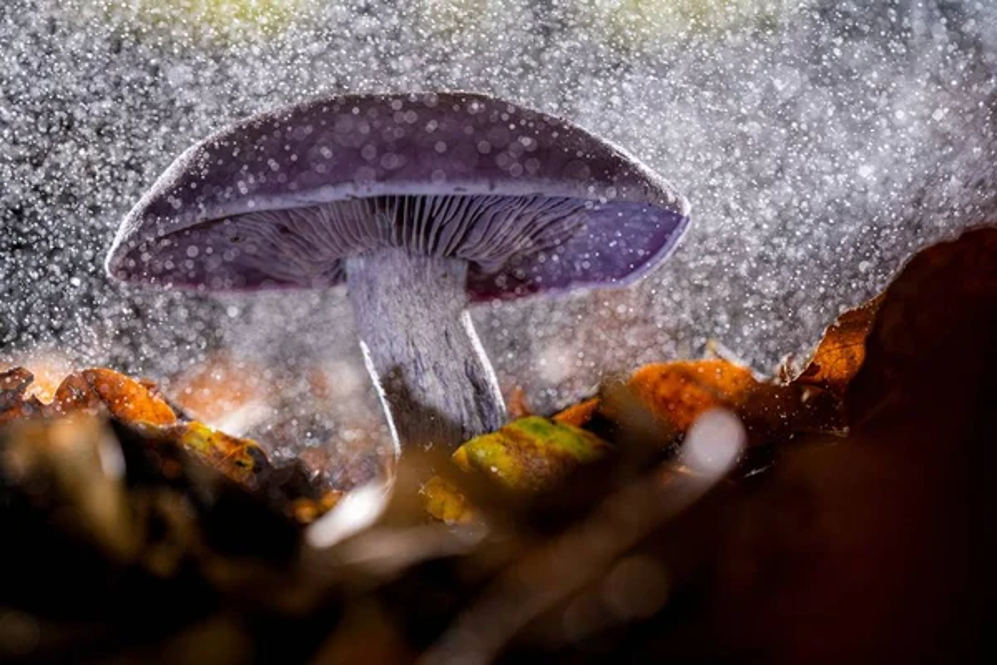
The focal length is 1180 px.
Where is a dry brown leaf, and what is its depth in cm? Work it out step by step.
Pixel: (838, 351)
Edge pixels: (810, 384), (881, 296)
Span in pixels = sqrt((881 - 810)**2 + (384 - 296)**2) = 113 px
Actual span ~ 1.6 cm
Distance from the camera = focal length * actual span / span in pixels = 1180 * 1.6 / 113 = 16.7 cm
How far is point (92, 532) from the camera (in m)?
0.11
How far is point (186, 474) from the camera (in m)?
0.12
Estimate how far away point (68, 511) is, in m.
0.12
